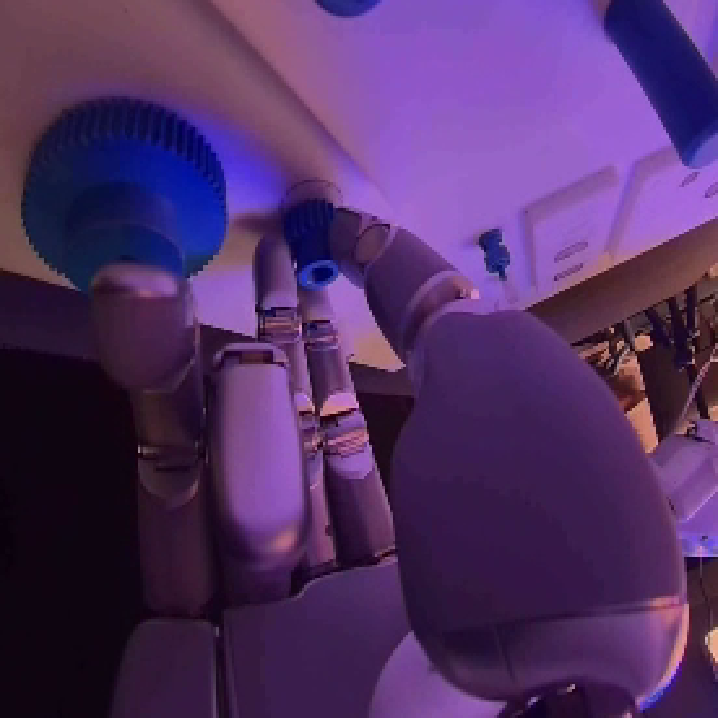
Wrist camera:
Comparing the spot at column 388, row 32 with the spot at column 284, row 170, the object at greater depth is the spot at column 284, row 170.
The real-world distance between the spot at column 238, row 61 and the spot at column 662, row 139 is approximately 18.3 centimetres.
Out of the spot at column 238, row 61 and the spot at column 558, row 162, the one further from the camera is the spot at column 558, row 162.
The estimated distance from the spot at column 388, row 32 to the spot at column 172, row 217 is 6.5 centimetres.
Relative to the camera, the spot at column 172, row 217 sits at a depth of 8.5 centimetres.
